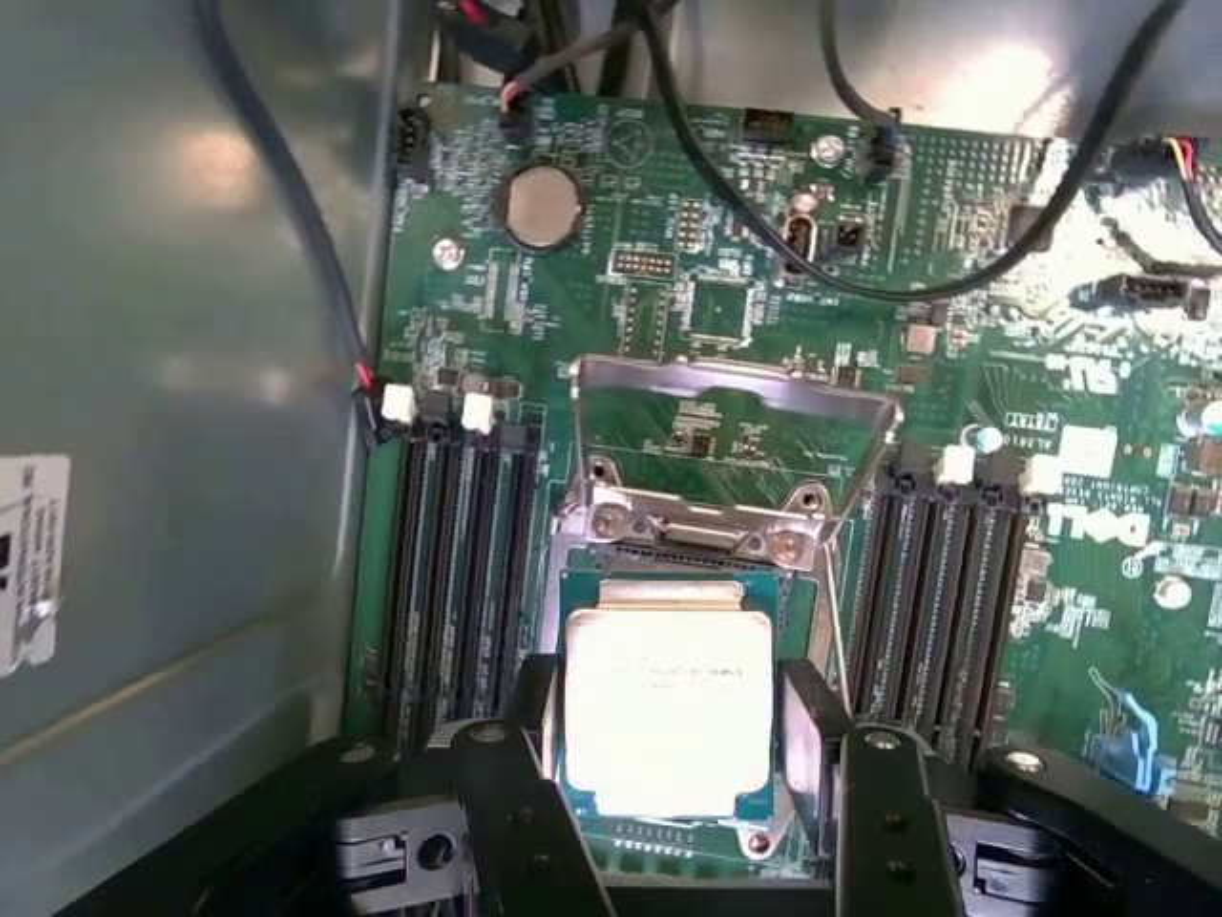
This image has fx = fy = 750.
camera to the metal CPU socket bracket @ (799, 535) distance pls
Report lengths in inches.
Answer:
7.6 inches
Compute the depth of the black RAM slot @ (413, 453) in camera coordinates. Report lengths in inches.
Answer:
7.9 inches
